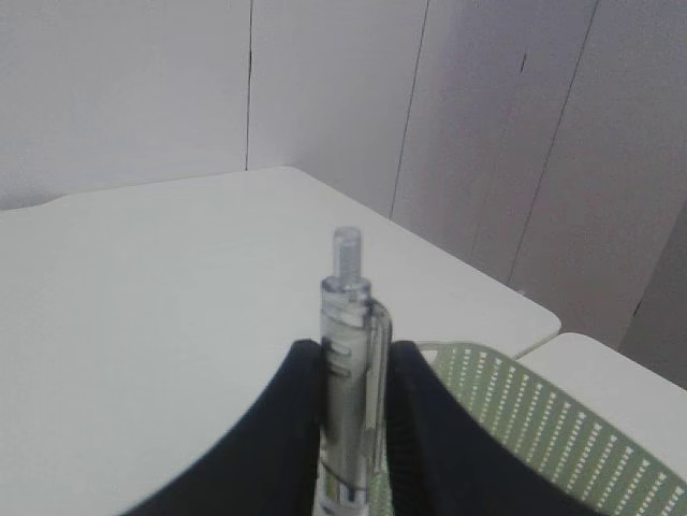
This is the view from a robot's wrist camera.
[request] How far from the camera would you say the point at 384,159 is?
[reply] Approximately 1121 millimeters.
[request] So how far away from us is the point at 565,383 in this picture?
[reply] Approximately 527 millimeters.
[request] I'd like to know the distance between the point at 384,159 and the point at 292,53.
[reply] Approximately 330 millimeters.
